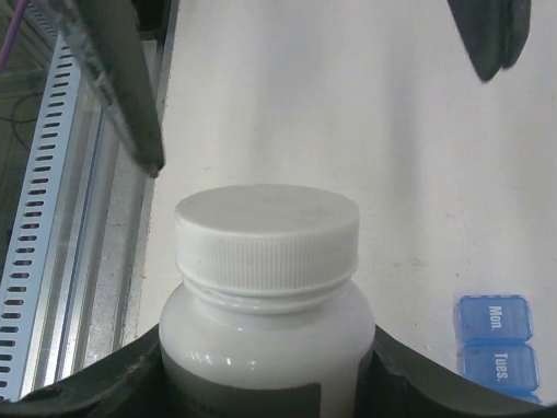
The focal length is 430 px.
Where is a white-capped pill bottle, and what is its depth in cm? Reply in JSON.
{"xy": [267, 328], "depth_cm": 8.3}
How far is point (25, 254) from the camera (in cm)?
35.3
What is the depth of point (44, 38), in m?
0.42
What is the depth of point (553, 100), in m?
0.31
